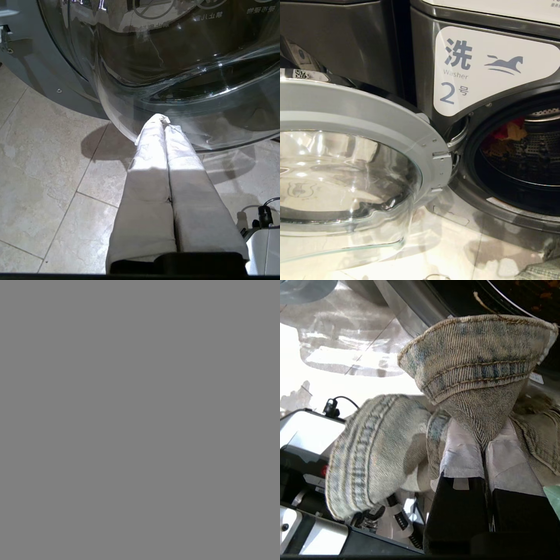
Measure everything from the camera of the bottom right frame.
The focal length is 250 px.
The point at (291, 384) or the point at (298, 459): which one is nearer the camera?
point at (298, 459)
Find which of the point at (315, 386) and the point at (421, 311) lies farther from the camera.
point at (315, 386)
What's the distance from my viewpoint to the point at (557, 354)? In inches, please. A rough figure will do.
16
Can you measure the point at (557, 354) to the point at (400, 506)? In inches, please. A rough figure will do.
18
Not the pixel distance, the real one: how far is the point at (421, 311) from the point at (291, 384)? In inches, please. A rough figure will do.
25
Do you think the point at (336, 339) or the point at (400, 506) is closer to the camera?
point at (400, 506)
